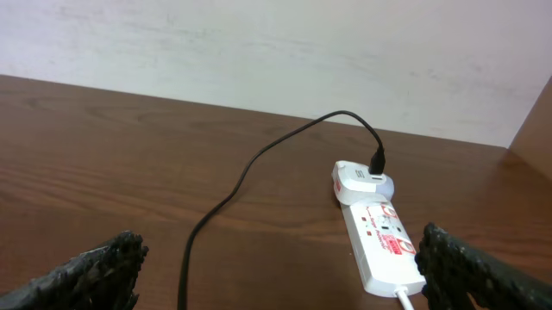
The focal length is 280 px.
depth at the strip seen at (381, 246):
28.7 cm
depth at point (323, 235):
33.1 cm
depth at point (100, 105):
54.1 cm
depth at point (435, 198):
42.5 cm
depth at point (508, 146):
64.1 cm
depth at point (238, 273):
27.2 cm
